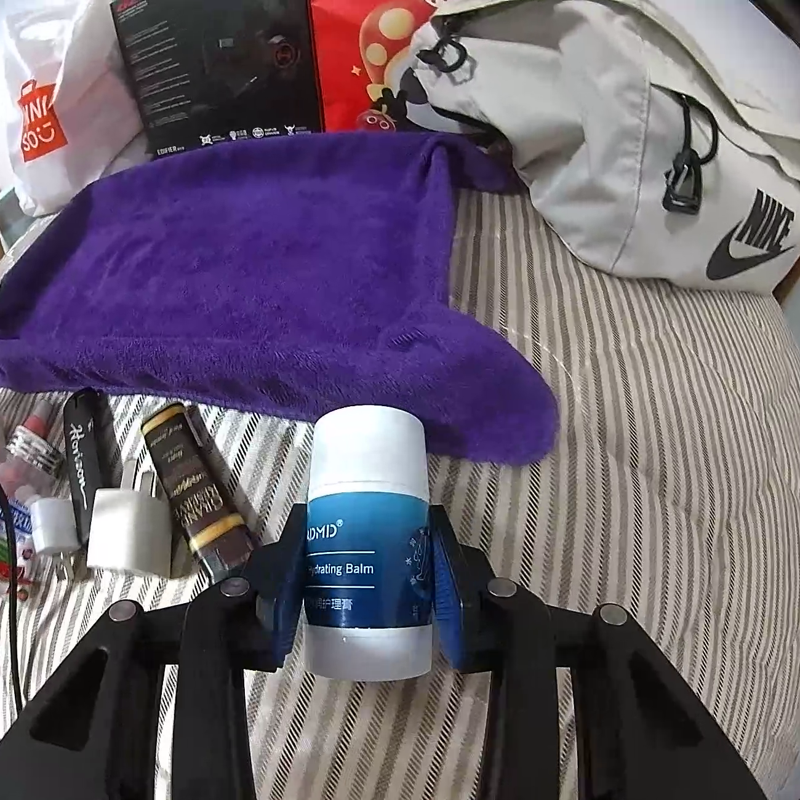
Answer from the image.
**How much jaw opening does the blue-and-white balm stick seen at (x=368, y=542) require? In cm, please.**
3 cm

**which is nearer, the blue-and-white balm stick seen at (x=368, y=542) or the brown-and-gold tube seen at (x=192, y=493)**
The blue-and-white balm stick

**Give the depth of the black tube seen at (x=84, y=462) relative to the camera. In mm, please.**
131 mm

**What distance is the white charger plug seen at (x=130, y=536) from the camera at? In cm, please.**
10 cm

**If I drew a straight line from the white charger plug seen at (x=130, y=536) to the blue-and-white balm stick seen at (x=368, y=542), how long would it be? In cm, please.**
8 cm

